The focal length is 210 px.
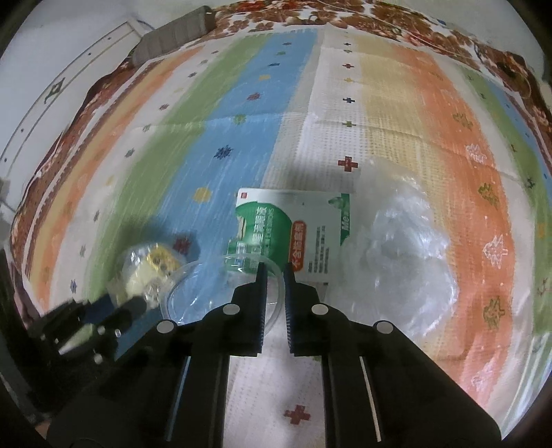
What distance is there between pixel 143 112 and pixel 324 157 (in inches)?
15.23

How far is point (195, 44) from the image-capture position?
1.678 ft

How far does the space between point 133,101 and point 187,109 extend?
0.262m

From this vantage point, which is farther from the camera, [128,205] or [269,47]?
[269,47]

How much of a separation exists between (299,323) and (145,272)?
0.434 ft

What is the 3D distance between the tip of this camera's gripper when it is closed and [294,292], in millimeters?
37

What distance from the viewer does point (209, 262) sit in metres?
0.181

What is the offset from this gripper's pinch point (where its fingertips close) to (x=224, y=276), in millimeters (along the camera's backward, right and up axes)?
(-44, -43, -14)

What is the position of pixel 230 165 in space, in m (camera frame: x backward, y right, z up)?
(-0.225, -0.047, 0.057)

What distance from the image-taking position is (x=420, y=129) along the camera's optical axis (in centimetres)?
20.5

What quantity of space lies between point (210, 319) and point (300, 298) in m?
0.040

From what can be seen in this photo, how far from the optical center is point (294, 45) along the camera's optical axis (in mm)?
351

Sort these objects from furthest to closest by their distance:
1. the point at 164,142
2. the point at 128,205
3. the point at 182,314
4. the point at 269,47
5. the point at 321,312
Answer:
the point at 269,47 → the point at 164,142 → the point at 128,205 → the point at 182,314 → the point at 321,312

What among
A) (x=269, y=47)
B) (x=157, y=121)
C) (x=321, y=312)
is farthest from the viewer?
(x=269, y=47)

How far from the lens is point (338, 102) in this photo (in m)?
0.241

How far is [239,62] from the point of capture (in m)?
0.350

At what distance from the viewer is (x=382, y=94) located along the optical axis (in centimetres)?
24.0

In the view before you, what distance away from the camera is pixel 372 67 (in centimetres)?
27.5

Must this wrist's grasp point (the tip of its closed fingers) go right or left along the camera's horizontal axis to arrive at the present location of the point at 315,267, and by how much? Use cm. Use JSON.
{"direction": "right", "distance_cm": 2.9}

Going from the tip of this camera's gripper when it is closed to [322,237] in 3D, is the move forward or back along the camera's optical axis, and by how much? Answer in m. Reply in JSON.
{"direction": "forward", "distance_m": 0.023}

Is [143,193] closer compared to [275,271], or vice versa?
[275,271]

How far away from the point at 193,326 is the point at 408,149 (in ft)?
0.826

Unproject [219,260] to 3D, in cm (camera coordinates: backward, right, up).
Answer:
(-18.1, -4.8, -3.8)

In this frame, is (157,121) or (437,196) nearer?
(437,196)

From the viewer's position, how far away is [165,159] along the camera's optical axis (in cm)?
25.5

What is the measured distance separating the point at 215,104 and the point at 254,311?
12.29 inches

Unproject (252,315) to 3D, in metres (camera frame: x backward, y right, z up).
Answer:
(-0.078, -0.008, -0.039)
